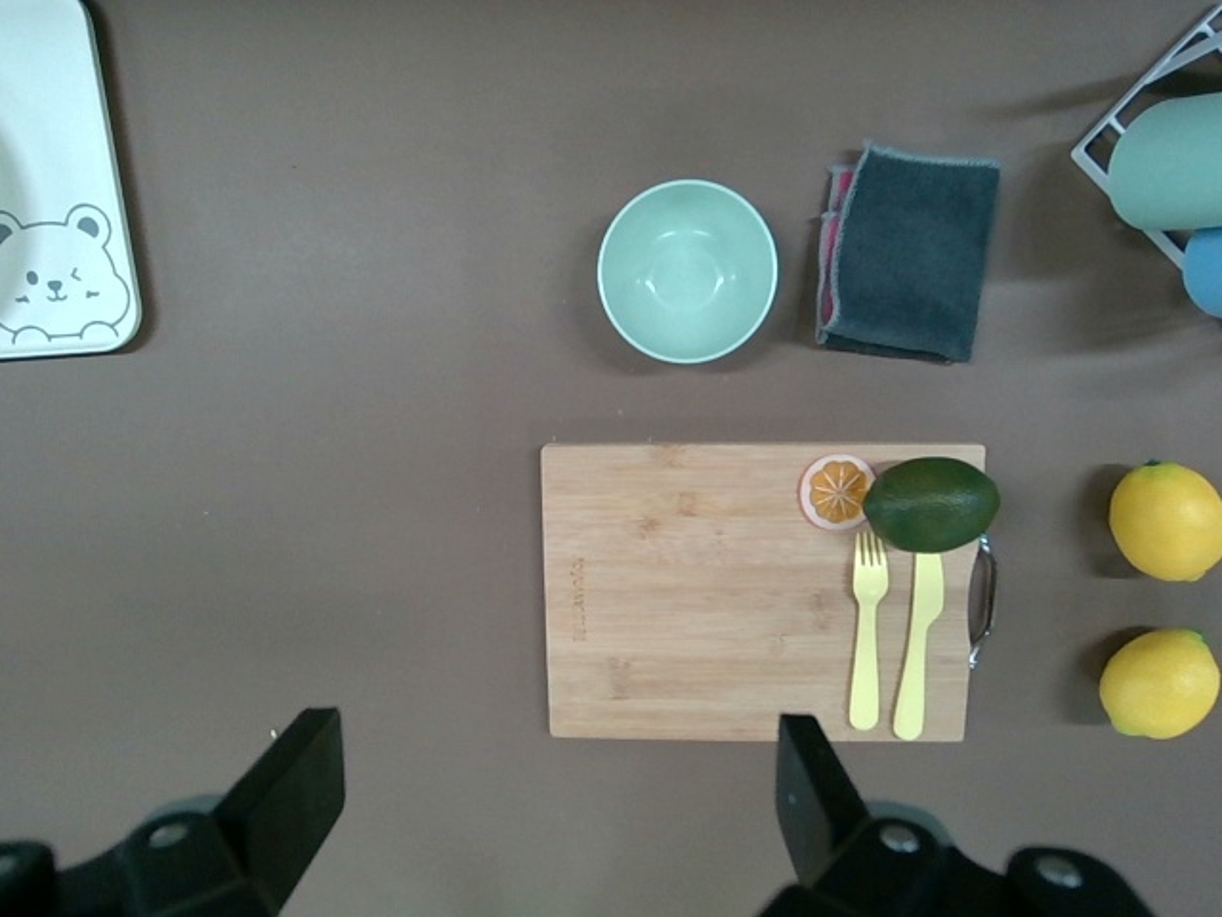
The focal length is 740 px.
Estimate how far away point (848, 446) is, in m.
0.551
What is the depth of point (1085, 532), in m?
0.560
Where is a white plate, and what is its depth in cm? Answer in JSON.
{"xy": [69, 297], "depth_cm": 57.4}
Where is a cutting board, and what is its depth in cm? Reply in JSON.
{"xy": [701, 612], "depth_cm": 57.4}
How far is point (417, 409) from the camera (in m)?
0.577
